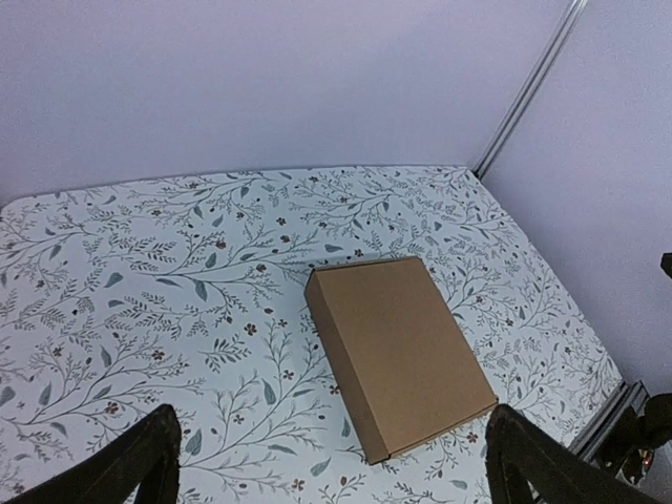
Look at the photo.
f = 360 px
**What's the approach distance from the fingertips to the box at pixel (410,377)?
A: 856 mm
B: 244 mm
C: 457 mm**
B

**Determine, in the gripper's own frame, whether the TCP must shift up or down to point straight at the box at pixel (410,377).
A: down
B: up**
A

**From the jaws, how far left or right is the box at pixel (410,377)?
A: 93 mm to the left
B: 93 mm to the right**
B

